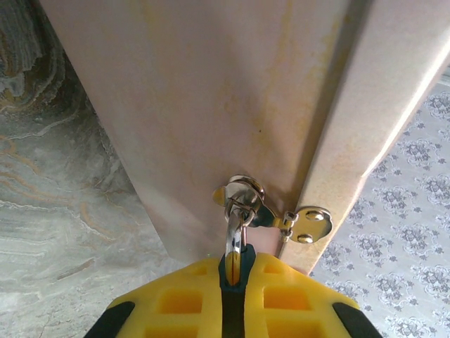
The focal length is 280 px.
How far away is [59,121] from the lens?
0.395 feet

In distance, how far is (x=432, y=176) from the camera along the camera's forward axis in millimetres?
584

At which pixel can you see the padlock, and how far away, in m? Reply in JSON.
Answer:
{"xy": [235, 247], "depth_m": 0.081}

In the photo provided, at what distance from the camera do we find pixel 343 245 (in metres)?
0.611

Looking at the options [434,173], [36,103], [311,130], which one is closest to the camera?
[311,130]

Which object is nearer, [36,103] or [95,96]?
[95,96]

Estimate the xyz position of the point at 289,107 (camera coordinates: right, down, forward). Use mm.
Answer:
(14, -14, 63)

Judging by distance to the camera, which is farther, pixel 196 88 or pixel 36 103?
pixel 36 103

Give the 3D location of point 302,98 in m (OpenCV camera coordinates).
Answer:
(0.016, -0.015, 0.061)

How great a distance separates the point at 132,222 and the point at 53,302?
66mm

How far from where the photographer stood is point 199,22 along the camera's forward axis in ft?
0.189

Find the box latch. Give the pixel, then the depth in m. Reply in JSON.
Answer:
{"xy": [243, 193], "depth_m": 0.086}

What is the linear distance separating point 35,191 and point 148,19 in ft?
0.344

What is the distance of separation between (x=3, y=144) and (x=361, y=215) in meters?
0.646

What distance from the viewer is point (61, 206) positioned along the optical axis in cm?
14.1

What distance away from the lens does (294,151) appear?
71 millimetres

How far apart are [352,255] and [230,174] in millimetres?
612

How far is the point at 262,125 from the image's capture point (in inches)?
2.74

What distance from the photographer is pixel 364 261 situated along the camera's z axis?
1.947 ft
